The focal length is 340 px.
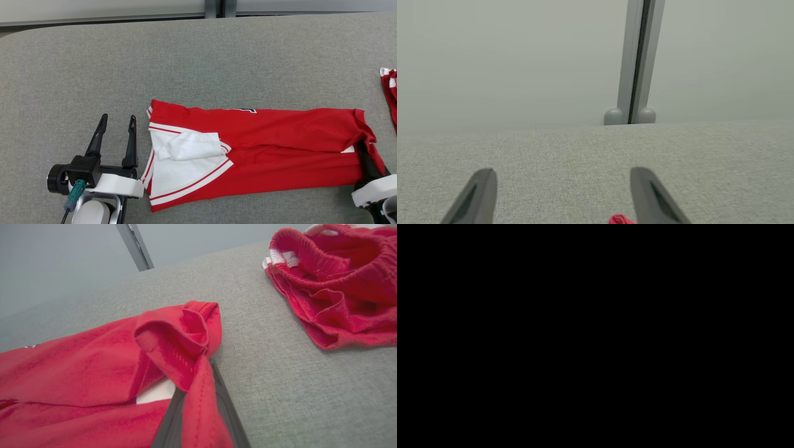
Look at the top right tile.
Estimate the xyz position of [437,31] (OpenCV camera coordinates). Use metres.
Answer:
(-0.287, -0.147, 0.611)

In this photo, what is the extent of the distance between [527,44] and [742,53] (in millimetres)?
446

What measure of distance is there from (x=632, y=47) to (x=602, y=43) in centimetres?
6.4

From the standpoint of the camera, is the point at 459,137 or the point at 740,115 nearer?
the point at 459,137

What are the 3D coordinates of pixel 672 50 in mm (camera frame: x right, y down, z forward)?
(155, -123, 711)

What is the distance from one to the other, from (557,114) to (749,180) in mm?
488

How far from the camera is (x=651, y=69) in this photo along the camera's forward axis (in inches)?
28.47

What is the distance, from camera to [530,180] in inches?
10.99

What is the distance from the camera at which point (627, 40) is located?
692 mm

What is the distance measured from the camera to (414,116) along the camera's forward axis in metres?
0.67

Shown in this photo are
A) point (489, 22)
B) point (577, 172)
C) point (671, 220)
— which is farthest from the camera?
point (489, 22)

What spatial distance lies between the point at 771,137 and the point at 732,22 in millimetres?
393

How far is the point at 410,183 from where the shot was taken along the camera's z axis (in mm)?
268

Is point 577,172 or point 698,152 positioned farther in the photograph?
point 698,152

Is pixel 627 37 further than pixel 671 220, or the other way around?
pixel 627 37

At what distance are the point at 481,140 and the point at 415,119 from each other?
0.40m

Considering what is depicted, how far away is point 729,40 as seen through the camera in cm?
72.3

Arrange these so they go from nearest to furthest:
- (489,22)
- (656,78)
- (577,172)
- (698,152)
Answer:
(577,172) → (698,152) → (489,22) → (656,78)

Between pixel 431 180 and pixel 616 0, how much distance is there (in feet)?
1.62

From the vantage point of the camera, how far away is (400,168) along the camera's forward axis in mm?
292

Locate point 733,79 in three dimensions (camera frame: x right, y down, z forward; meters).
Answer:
(0.302, -0.069, 0.764)

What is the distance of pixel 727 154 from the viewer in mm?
335

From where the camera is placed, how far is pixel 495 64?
25.87 inches
